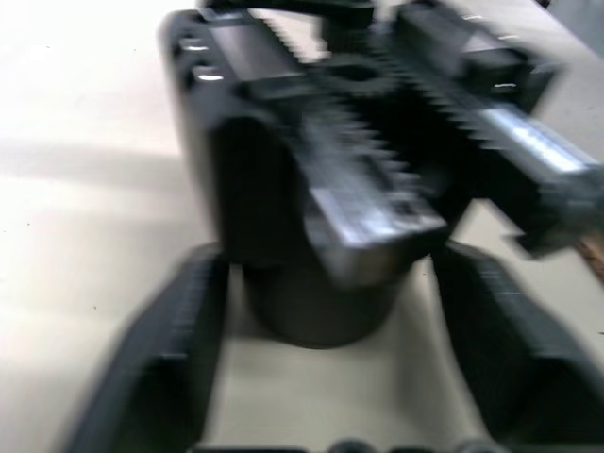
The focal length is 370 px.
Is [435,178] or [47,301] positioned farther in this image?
[47,301]

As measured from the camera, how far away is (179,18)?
7.2cm

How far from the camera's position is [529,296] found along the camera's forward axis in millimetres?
65

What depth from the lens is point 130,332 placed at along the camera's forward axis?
0.200 feet

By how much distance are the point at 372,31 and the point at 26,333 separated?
0.348 feet

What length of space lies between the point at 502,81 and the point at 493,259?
0.107 feet

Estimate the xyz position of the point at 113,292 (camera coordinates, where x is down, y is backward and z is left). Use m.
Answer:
(0.018, -0.099, 0.050)

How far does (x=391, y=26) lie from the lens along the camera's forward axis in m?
0.074

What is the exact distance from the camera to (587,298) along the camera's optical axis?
0.352 ft

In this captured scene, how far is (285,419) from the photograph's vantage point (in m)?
0.082

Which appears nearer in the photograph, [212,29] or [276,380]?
[212,29]

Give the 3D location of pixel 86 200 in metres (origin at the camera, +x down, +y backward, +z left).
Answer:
(-0.008, -0.121, 0.070)

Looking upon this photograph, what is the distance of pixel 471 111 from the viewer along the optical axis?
6.0cm

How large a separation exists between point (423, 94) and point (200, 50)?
0.038m

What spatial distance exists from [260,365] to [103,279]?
0.050 m

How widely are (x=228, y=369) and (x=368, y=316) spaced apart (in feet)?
0.118

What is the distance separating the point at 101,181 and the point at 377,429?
0.114 m

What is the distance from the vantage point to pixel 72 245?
0.357 feet

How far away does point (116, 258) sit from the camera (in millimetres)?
106

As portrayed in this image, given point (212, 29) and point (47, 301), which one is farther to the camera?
point (47, 301)

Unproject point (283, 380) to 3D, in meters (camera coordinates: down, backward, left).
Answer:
(0.036, -0.088, 0.004)
